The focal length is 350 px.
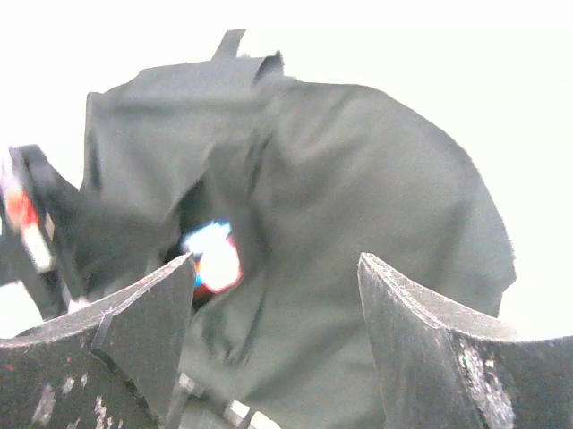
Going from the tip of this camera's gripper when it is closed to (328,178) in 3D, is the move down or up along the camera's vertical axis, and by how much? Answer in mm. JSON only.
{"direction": "up", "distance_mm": 51}

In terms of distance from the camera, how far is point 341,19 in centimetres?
31.2

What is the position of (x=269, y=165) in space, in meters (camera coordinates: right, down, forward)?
(-0.017, -0.044, 0.298)

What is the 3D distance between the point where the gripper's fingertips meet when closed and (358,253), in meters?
0.137

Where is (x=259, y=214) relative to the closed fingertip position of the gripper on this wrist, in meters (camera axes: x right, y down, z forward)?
(-0.020, -0.022, 0.151)

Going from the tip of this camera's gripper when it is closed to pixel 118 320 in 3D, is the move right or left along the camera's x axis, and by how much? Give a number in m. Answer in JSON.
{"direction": "left", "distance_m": 0.035}

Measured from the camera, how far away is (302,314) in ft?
0.977

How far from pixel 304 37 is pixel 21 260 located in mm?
289

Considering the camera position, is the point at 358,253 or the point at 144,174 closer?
the point at 358,253

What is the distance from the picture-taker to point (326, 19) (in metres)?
0.319

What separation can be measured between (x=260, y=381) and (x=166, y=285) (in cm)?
23.8

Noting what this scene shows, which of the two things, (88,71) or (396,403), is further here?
(88,71)

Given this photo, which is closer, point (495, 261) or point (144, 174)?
point (495, 261)

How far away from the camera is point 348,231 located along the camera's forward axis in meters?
0.277

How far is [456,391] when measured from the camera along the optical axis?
0.198 ft

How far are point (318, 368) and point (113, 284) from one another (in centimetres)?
17.2

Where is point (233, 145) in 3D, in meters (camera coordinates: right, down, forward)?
(-0.050, -0.065, 0.316)

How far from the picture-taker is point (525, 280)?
0.246 metres

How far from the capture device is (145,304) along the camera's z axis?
3.84 inches

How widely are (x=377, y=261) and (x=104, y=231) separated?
7.38 inches

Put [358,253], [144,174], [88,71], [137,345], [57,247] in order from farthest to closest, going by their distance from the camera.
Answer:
[88,71] > [144,174] > [358,253] > [57,247] > [137,345]

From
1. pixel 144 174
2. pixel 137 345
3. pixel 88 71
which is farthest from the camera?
pixel 88 71

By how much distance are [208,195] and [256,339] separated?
139mm

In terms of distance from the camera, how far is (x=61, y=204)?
8.23 inches

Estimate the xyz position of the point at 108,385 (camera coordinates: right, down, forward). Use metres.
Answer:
(-0.041, 0.038, 0.078)

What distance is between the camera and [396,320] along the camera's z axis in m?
0.095

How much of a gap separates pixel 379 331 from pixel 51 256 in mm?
181
